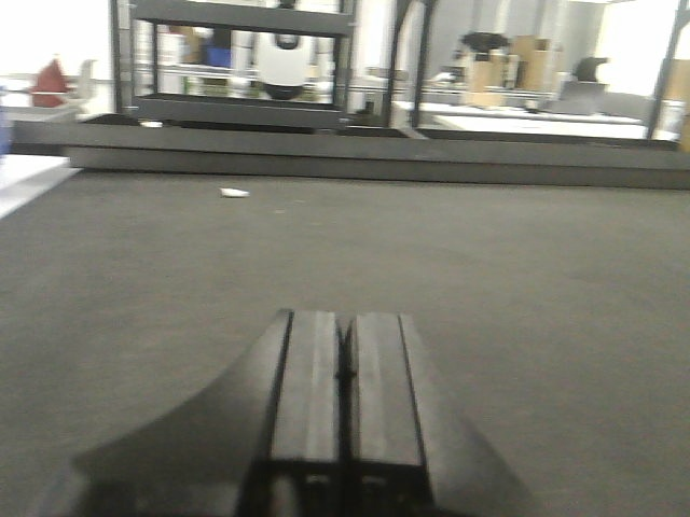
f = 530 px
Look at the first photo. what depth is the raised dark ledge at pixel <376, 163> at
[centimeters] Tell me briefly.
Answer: I'd say 98.9 cm.
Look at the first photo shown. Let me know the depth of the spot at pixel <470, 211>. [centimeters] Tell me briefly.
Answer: Estimated at 83.6 cm.
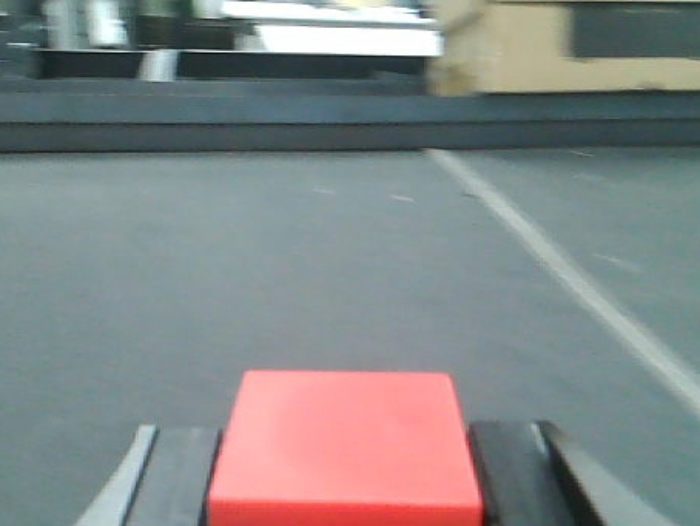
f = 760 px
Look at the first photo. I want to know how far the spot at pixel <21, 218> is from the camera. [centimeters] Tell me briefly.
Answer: Roughly 69.0 cm from the viewpoint.
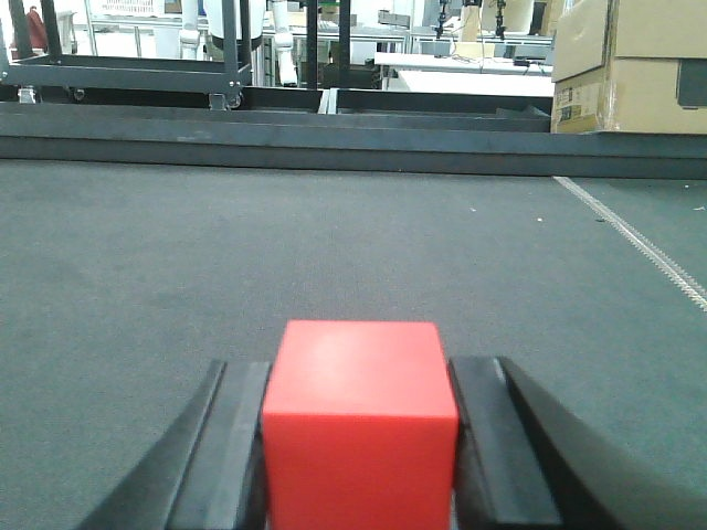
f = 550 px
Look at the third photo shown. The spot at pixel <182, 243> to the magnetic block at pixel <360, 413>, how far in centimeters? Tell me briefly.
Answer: 62.8 cm or so.
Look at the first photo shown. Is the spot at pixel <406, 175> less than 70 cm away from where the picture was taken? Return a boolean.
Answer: false
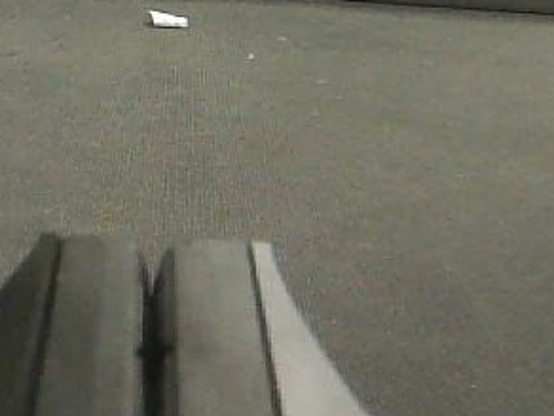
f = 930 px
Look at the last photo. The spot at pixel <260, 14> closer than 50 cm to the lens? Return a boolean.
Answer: false
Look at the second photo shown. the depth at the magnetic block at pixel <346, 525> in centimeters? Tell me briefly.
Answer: Close to 9.8 cm.
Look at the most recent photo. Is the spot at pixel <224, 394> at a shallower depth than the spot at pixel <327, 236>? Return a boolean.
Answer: true
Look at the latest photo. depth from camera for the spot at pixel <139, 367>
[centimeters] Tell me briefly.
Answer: 8.8 cm or so.
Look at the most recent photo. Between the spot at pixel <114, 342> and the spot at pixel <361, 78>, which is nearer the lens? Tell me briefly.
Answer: I'd say the spot at pixel <114, 342>.
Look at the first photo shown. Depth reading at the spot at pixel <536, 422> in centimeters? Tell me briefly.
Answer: It's about 35.5 cm away.
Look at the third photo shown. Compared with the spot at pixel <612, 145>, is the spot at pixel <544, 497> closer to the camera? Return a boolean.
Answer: true
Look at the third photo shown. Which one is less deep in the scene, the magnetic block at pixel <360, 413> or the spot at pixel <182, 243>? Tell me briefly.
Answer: It looks like the magnetic block at pixel <360, 413> is nearer.
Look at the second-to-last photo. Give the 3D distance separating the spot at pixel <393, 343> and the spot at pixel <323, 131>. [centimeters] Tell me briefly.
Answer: ~85.5 cm
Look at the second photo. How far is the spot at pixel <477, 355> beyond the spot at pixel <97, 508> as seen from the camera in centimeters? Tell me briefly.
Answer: Looks like 49.0 cm.
